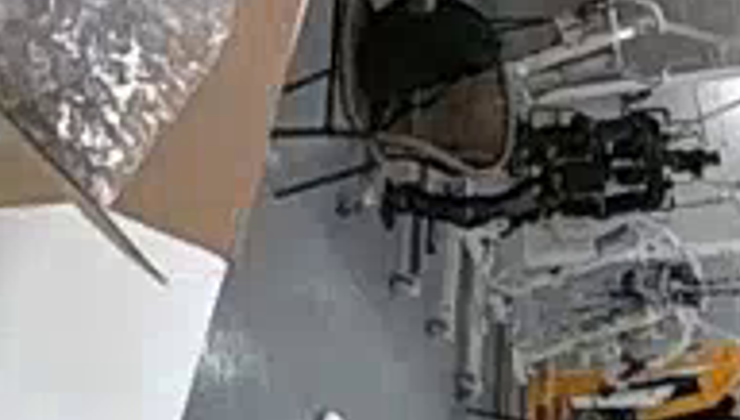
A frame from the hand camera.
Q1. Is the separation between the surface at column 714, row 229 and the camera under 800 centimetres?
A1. Yes.

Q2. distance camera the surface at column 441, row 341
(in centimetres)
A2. 401.6 centimetres.

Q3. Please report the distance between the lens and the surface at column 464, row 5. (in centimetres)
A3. 216.7 centimetres.

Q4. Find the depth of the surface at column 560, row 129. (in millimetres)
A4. 3140 millimetres.

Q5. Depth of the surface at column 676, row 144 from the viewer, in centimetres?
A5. 310.6 centimetres.

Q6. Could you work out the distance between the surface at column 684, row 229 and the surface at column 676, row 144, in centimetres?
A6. 143.8 centimetres.

